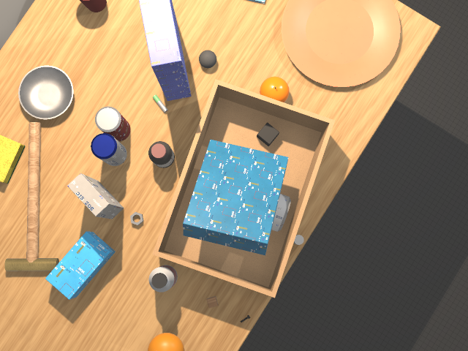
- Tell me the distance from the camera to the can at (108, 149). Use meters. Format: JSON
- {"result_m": 1.29}
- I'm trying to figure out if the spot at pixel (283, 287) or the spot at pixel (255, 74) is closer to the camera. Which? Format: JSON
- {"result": "spot at pixel (255, 74)"}
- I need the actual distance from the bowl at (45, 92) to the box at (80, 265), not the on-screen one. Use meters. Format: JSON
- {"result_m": 0.40}
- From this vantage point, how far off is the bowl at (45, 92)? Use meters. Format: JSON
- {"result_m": 1.44}
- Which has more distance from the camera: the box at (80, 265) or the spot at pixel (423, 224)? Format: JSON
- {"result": "spot at pixel (423, 224)"}
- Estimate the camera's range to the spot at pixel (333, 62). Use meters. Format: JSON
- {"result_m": 1.45}
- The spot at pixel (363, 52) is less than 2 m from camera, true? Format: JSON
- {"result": true}
